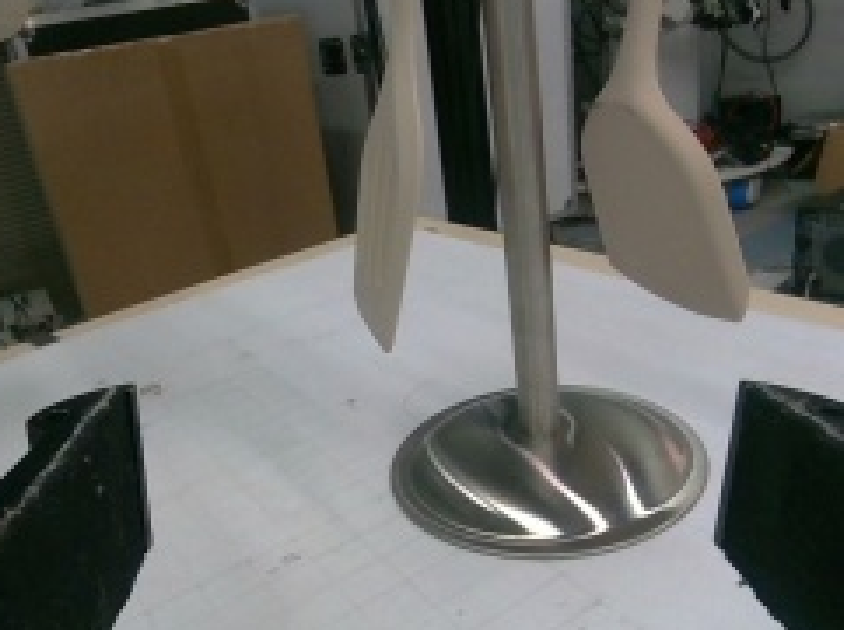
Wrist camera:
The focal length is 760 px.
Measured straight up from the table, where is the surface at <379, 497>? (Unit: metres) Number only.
0.000
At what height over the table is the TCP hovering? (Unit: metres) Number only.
0.150
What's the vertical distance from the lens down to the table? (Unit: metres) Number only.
0.207
